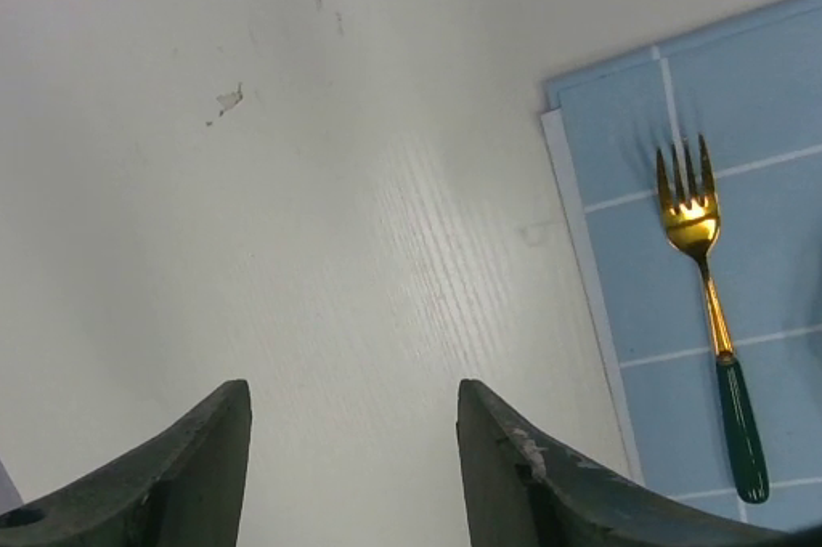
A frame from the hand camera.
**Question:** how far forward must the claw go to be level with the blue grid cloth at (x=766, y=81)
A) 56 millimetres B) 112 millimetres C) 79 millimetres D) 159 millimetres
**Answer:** D) 159 millimetres

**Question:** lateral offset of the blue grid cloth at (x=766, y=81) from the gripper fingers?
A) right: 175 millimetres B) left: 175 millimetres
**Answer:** A) right: 175 millimetres

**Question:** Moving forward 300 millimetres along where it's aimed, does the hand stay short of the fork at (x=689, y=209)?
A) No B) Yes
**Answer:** A) No

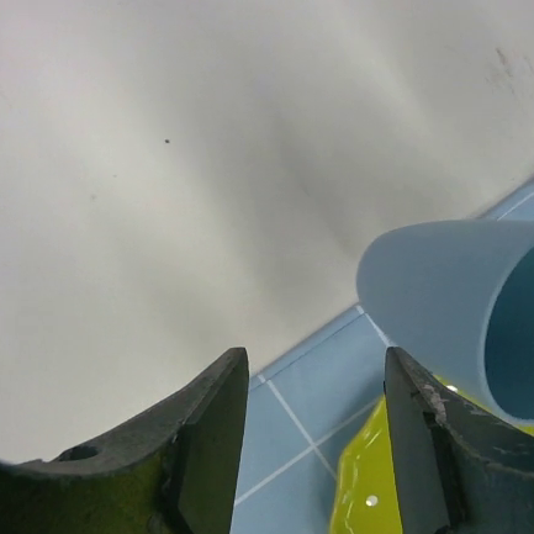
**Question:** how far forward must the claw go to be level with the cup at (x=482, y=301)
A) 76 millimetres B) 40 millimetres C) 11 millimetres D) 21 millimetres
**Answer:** D) 21 millimetres

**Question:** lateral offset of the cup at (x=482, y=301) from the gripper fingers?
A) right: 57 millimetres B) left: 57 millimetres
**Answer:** A) right: 57 millimetres

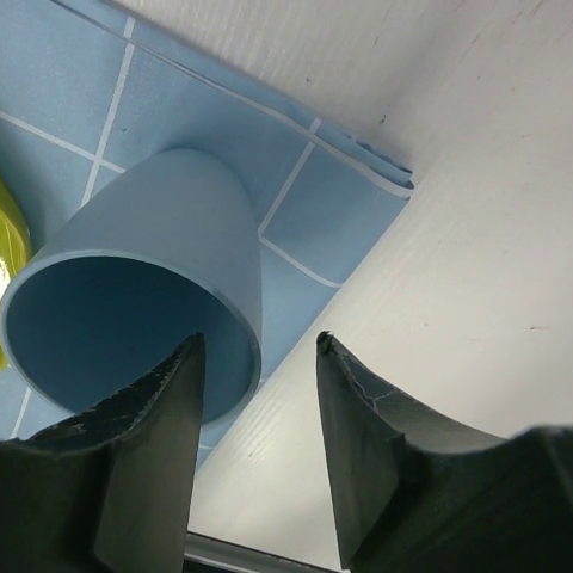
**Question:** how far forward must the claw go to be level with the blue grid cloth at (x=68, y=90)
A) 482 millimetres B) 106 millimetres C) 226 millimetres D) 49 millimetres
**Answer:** B) 106 millimetres

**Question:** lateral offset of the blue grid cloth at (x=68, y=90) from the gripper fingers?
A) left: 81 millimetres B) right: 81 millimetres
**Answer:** A) left: 81 millimetres

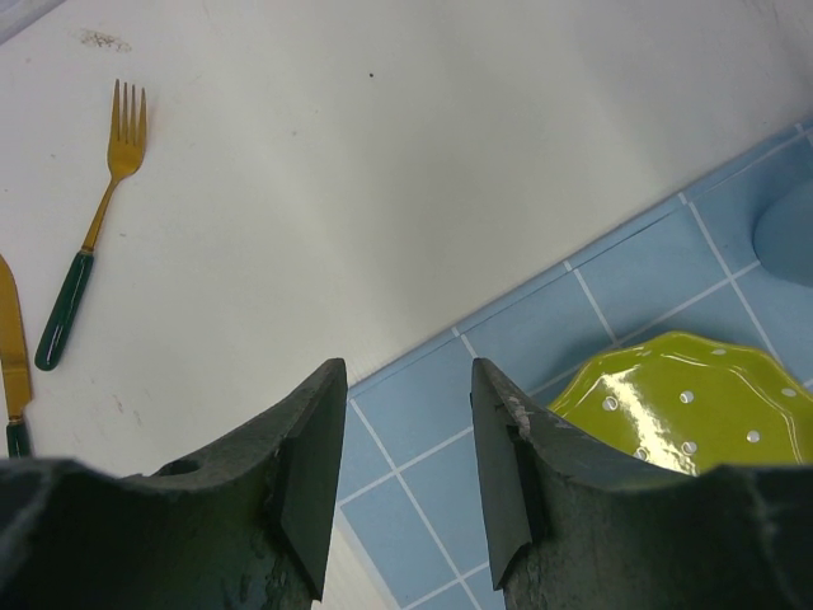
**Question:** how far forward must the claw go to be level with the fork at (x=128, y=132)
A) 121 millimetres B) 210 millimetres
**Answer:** B) 210 millimetres

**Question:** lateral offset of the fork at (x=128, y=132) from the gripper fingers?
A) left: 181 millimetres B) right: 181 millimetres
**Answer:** A) left: 181 millimetres

